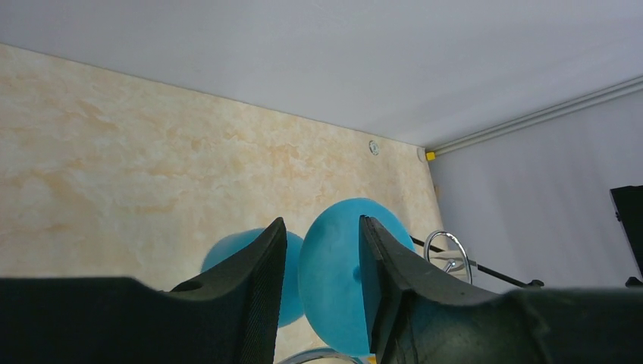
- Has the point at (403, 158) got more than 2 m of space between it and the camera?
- Nope.
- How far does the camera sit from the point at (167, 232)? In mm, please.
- 424 mm from the camera.
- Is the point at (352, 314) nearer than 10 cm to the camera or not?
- Nope.
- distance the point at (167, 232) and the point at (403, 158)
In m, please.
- Close to 0.739 m.
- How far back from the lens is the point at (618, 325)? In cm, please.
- Roughly 3.2 cm from the viewpoint.
